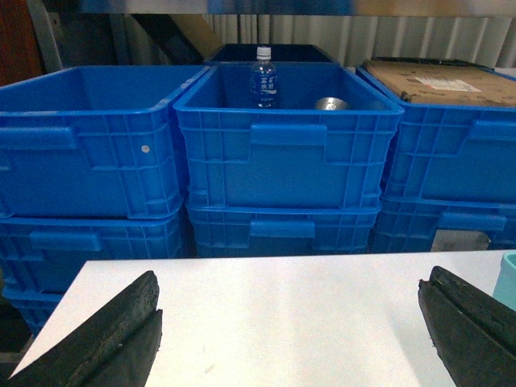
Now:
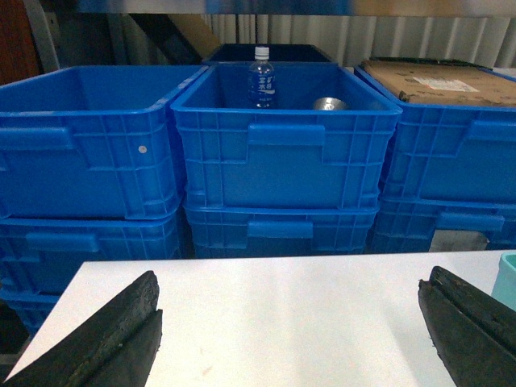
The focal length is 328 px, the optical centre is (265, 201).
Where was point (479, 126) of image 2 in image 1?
[481, 126]
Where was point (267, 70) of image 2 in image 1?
[269, 70]
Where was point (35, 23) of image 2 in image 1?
[38, 24]
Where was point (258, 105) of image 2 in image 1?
[260, 105]
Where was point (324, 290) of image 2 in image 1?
[326, 289]
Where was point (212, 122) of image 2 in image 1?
[214, 122]
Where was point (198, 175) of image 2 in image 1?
[201, 174]
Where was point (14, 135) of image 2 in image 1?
[18, 135]
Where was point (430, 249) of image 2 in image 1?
[432, 249]
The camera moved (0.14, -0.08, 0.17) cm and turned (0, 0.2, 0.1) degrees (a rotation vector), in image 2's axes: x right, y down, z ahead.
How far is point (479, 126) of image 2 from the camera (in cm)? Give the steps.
Match in image 1: (481, 126)
Lens distortion: small
Corrected for the turn = (481, 126) rotated by (0, -0.2, -0.1) degrees = (479, 126)
Shift in x = 479 - 479 = 0 px, too small to triangulate
Depth ≈ 46.1 cm
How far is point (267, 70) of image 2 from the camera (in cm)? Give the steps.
Match in image 1: (269, 70)
Lens distortion: small
Corrected for the turn = (269, 70) rotated by (0, -0.2, -0.1) degrees = (268, 70)
Shift in x = 268 - 267 = 1 px, too small to triangulate
Depth ≈ 70.9 cm
